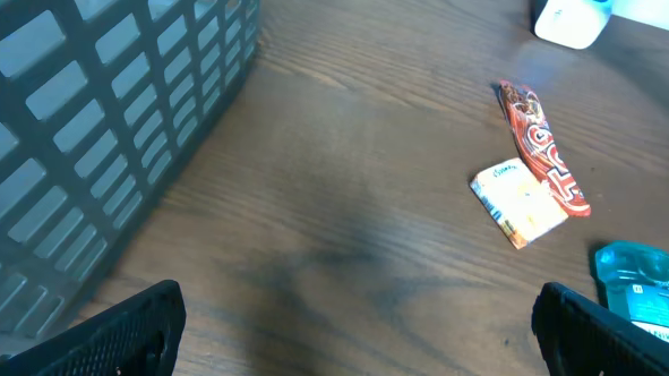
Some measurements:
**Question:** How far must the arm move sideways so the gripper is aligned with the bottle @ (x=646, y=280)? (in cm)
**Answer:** The side-to-side move that centers the gripper on the bottle @ (x=646, y=280) is 24.6 centimetres right.

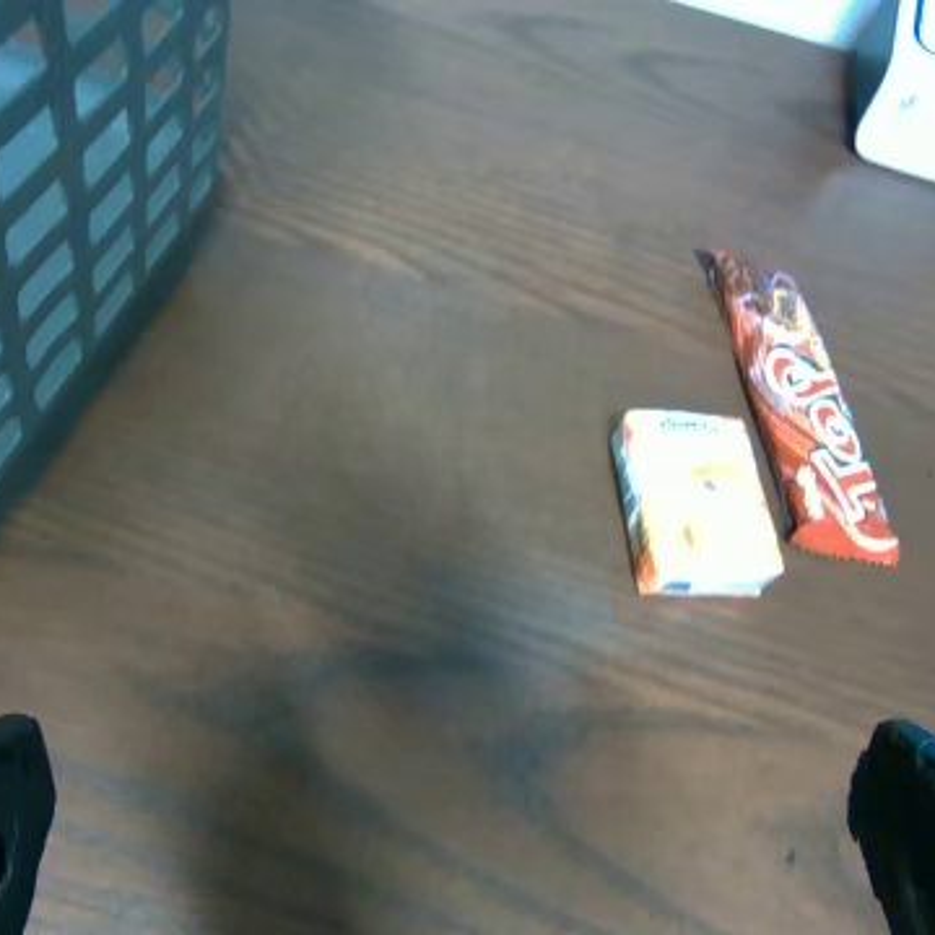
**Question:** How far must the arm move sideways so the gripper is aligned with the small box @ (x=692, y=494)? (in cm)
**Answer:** The side-to-side move that centers the gripper on the small box @ (x=692, y=494) is 9.7 centimetres right.

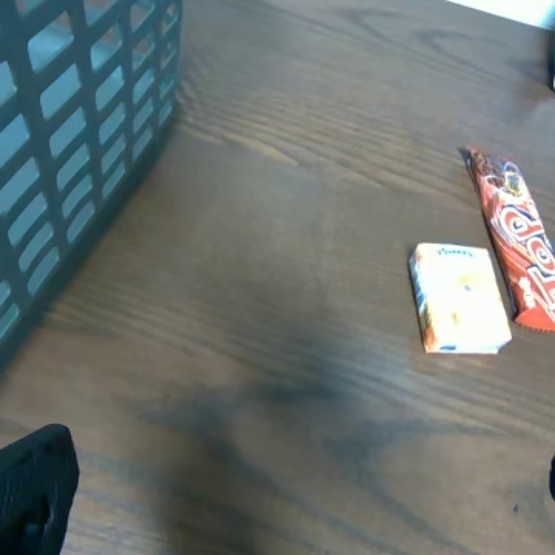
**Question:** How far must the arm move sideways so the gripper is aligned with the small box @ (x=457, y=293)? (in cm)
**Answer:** The side-to-side move that centers the gripper on the small box @ (x=457, y=293) is 9.7 centimetres right.

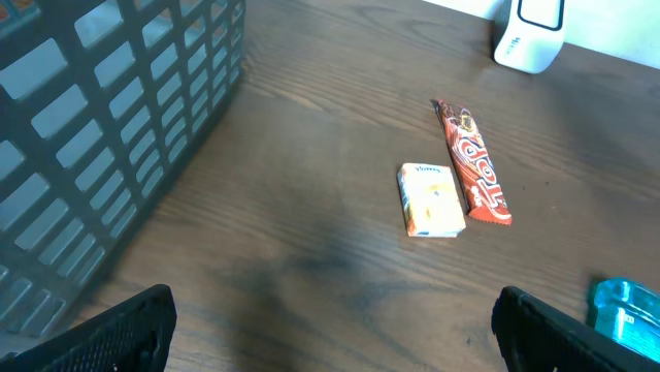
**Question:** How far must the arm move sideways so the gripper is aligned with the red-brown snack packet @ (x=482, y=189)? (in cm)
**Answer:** The side-to-side move that centers the gripper on the red-brown snack packet @ (x=482, y=189) is 16.1 centimetres right.

